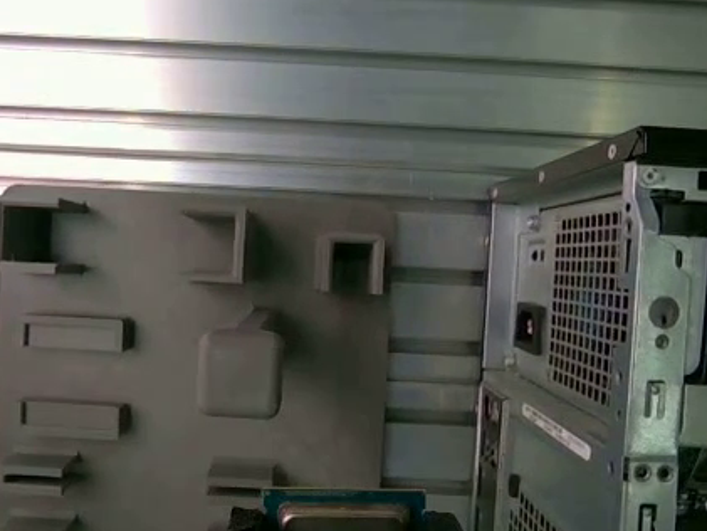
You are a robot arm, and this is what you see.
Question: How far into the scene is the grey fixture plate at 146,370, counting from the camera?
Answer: I'd estimate 360mm.

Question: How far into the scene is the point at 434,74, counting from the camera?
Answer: I'd estimate 377mm.

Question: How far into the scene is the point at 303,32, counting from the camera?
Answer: I'd estimate 373mm.

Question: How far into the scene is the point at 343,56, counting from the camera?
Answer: I'd estimate 374mm.

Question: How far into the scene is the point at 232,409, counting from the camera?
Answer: I'd estimate 226mm.

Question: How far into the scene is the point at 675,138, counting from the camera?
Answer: I'd estimate 209mm.

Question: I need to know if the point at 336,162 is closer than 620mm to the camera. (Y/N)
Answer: Y.

